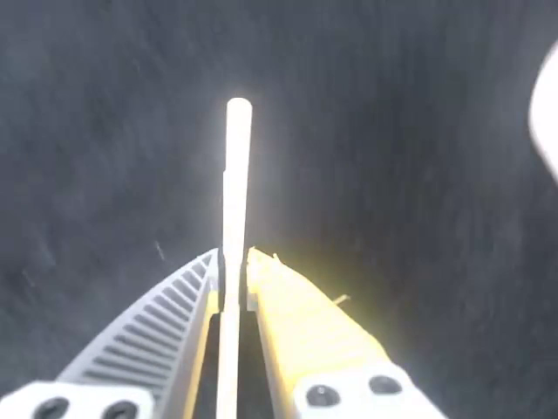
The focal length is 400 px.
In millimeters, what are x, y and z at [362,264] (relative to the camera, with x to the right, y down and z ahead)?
(33, 21, 141)

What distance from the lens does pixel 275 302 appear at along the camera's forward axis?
10.6cm

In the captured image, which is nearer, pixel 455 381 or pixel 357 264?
pixel 357 264

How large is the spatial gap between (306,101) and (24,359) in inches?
4.56

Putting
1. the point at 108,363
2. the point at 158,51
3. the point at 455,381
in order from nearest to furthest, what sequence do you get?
the point at 108,363 < the point at 158,51 < the point at 455,381

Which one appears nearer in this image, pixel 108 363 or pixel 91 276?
pixel 108 363

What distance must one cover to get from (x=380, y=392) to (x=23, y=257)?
100 mm

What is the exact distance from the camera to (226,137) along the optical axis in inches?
4.72

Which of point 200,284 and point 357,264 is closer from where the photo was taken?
point 200,284

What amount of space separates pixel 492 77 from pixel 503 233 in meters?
0.060

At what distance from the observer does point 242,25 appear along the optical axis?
11.4cm

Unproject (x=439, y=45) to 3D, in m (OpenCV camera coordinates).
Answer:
(0.057, -0.052, 0.132)

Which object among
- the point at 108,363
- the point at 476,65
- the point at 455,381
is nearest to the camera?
the point at 108,363

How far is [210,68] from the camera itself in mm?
115

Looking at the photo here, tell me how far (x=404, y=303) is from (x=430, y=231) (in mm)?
29

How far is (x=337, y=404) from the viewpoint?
0.237ft

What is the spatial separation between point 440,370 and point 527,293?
4.9 cm

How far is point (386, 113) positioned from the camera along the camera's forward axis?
0.434 feet

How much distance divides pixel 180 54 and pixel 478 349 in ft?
0.530

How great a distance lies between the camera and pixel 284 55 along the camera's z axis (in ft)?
0.391

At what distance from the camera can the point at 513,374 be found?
0.573 ft

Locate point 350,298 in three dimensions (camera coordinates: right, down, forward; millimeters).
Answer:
(29, 34, 143)

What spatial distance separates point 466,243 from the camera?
153 mm
